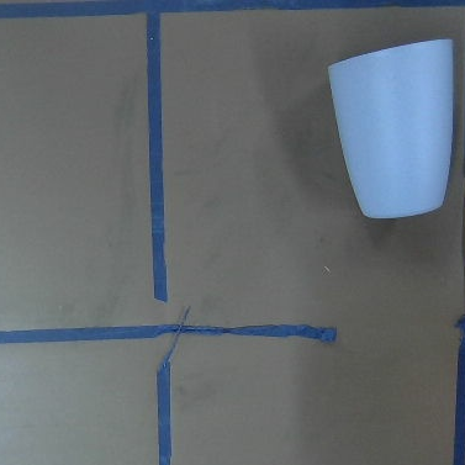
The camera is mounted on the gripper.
Question: Can you estimate how long the cup is? Report lengths in centimetres. A rough figure will do. Write numbers in words.
Answer: eleven centimetres

Question: So how far away from us is the cup in this picture? Report lengths in centimetres. A rough figure will do. Write numbers in words.
Answer: thirty-six centimetres

